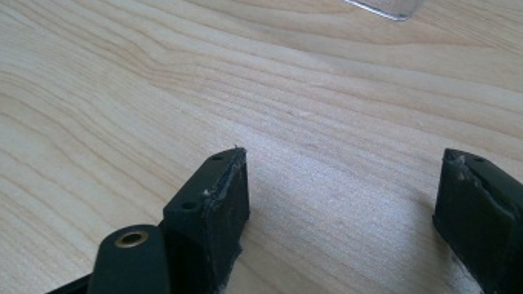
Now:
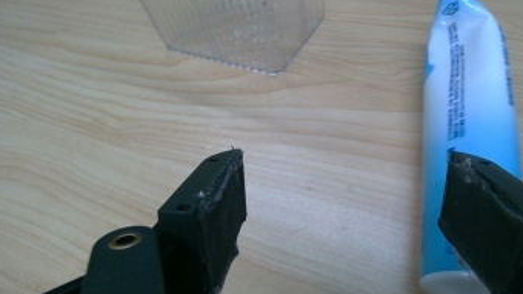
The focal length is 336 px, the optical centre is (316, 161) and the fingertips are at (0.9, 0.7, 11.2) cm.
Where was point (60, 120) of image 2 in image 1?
[81, 37]
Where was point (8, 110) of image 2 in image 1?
[8, 9]
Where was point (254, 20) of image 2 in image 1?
out of view
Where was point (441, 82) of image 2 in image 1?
out of view
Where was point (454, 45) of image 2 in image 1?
out of view
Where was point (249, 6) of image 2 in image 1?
out of view
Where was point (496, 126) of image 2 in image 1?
out of view
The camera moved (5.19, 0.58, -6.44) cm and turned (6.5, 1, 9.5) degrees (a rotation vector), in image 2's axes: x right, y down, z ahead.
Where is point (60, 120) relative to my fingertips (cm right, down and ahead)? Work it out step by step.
Same point in image 1: (81, 37)
Lens distortion: small
Corrected for the turn = (81, 37) rotated by (-6.5, -1, -9.5) degrees = (65, 117)
Shift in x = 65 - 60 = 5 px, too small to triangulate
Depth ~ 21.2 cm
Right of the camera = (x - centre x) * depth / focal length = (60 - 316) * 21.2 / 336 = -16.2 cm
Down from the camera = (y - centre y) * depth / focal length = (120 - 161) * 21.2 / 336 = -2.6 cm
Offset = (right, down, depth) - fingertips = (-16.2, -2.6, 21.2) - (0.9, 0.7, 11.2) = (-17.1, -3.3, 10.0) cm
Between the fingers? no
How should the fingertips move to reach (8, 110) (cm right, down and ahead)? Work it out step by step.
Same point in image 1: (8, 9)
Lens distortion: small, but the shift is too small to rely on once the turn is undone
Depth ~ 22.3 cm
Right of the camera ~ -20.7 cm
Down from the camera ~ -3.4 cm
Offset = (right, down, depth) - fingertips = (-20.7, -3.4, 22.3) - (0.9, 0.7, 11.2) = (-21.6, -4.1, 11.1) cm
Between the fingers? no
